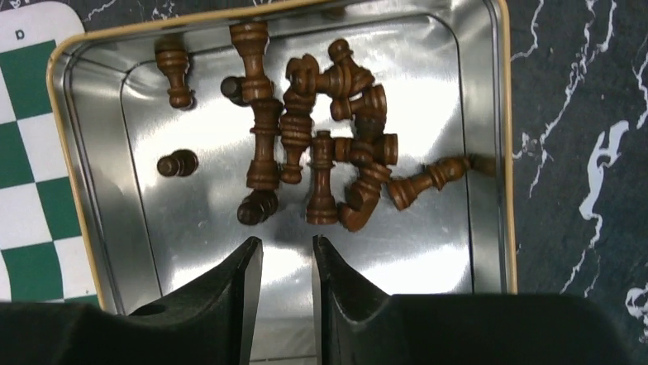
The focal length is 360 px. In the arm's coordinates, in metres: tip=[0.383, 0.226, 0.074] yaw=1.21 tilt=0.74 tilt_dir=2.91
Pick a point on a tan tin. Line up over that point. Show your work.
Tan tin: pixel (502, 165)
Where the gripper would land: (298, 220)
Offset right in the picture ≈ 0.088 m
Offset up in the picture ≈ 0.032 m
Picture right, in the arm's axes = (cos(yaw), sin(yaw)) = (cos(1.21), sin(1.21)) = (0.353, 0.936)
Picture up, in the arm's axes = (-sin(yaw), cos(yaw)) = (-0.936, 0.353)
Move = offset right × picture right + offset up × picture up = 0.088 × (0.353, 0.936) + 0.032 × (-0.936, 0.353) = (0.001, 0.094) m
Target = tip + move = (0.383, 0.226) + (0.001, 0.094) = (0.384, 0.320) m
Distance to move = √(0.001² + 0.094²) = 0.094 m
Lined up before the move (within 0.02 m)? 0.094 ≥ 0.02, so no
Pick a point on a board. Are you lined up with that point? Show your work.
Board: pixel (2, 165)
Where the gripper would land: (298, 220)
Offset right in the picture ≈ -0.179 m
Offset up in the picture ≈ 0.030 m
Picture right, in the arm's axes = (cos(yaw), sin(yaw)) = (cos(1.21), sin(1.21)) = (0.353, 0.936)
Picture up, in the arm's axes = (-sin(yaw), cos(yaw)) = (-0.936, 0.353)
Move = offset right × picture right + offset up × picture up = -0.179 × (0.353, 0.936) + 0.030 × (-0.936, 0.353) = (-0.091, -0.157) m
Target = tip + move = (0.383, 0.226) + (-0.091, -0.157) = (0.292, 0.069) m
Distance to move = √((-0.091)² + (-0.157)²) = 0.181 m
Lined up (within 0.02 m)? 0.181 ≥ 0.02, so no
